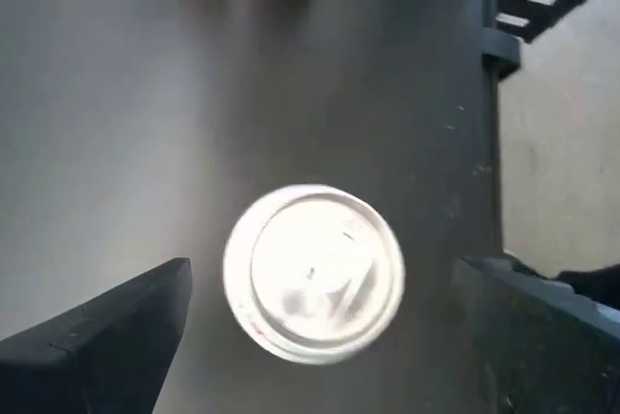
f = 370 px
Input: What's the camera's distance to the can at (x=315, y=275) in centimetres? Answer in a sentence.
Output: The can at (x=315, y=275) is at a depth of 12.7 centimeters.
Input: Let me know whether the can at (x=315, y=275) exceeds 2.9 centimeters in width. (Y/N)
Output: Y
